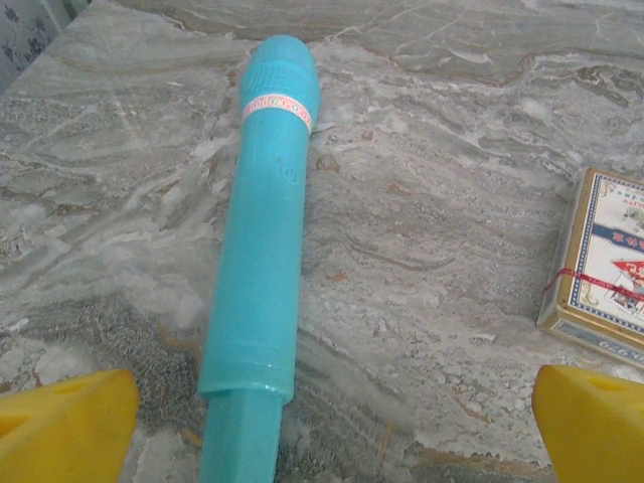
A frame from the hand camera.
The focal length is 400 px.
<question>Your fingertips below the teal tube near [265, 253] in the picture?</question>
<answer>Yes.</answer>
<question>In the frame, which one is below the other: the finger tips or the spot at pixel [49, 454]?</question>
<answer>The spot at pixel [49, 454].</answer>
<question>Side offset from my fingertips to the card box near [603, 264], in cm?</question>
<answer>Right by 10.9 centimeters.</answer>
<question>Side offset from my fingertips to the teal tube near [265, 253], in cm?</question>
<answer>Left by 2.6 centimeters.</answer>
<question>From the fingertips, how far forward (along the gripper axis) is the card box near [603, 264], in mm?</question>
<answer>71 millimeters.</answer>
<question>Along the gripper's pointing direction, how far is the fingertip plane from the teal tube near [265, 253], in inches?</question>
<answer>2.6 inches.</answer>
